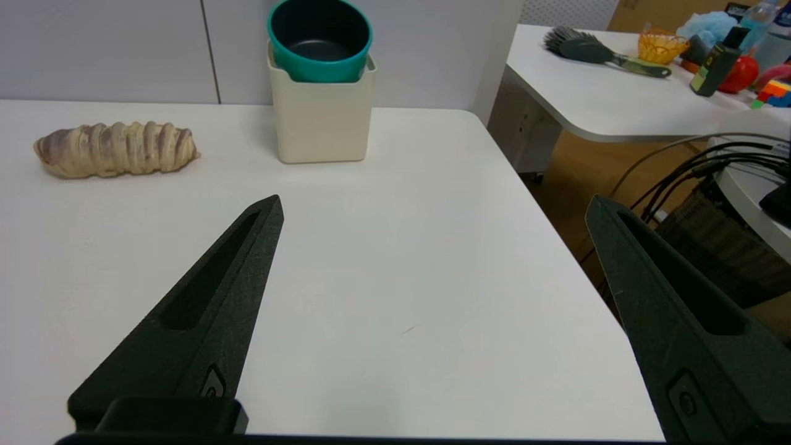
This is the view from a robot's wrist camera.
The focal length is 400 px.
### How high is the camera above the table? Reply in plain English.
It's 11.9 in up.

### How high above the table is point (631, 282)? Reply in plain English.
It's 9.3 in up.

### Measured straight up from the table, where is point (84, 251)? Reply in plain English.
Its height is 0.0 in.

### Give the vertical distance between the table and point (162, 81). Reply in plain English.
It's 1.2 in up.

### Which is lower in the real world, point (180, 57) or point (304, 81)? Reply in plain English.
Point (180, 57) is lower.

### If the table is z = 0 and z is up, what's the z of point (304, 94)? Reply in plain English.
It's 3.8 in up.

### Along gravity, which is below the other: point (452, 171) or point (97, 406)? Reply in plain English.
It's point (452, 171).

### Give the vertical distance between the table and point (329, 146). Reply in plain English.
It's 1.0 in up.

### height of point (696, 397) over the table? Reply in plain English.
Its height is 9.4 in.

